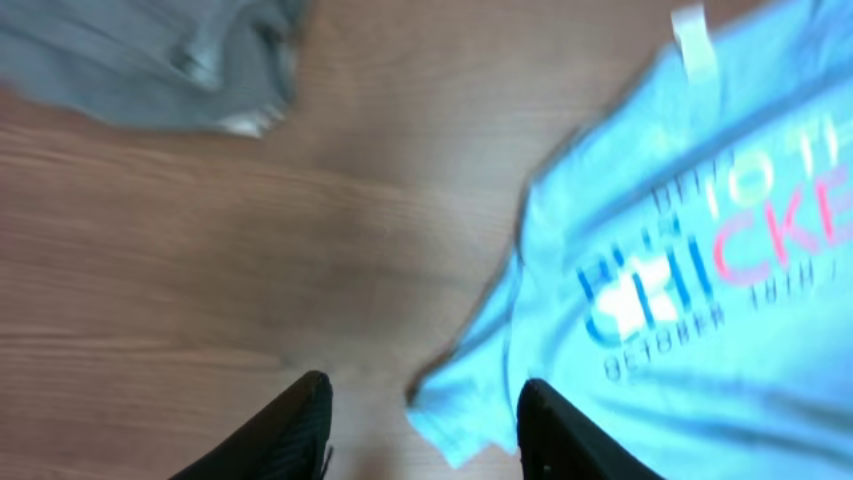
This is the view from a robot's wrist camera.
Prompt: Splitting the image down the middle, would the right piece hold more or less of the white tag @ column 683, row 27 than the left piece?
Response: more

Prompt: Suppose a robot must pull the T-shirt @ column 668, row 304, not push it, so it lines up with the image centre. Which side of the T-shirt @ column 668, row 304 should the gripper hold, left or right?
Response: left

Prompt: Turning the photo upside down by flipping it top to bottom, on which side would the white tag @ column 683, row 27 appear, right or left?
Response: right

